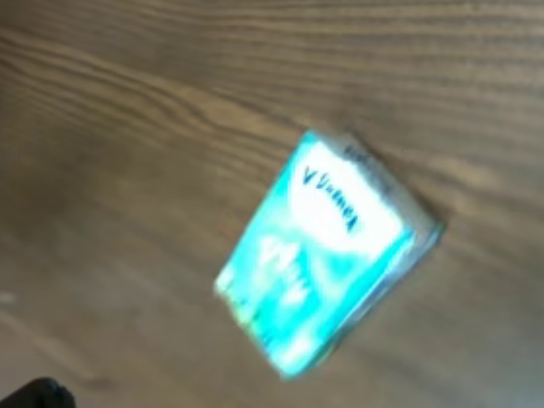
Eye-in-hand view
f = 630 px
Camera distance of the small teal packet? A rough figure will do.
20 cm
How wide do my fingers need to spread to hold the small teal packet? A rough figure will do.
5 cm
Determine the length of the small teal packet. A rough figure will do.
8 cm
